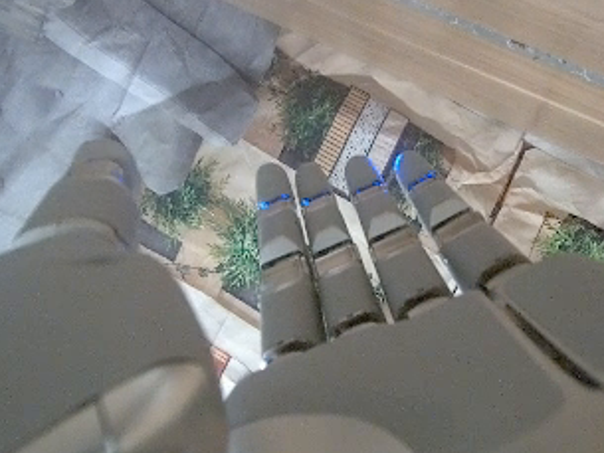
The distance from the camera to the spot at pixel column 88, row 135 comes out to 701 millimetres.
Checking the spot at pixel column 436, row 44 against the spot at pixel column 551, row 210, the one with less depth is the spot at pixel column 436, row 44.
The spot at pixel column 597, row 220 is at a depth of 519 millimetres.
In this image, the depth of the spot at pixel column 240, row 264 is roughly 624 millimetres.
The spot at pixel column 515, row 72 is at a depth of 347 millimetres.
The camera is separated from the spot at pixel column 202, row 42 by 637 millimetres.
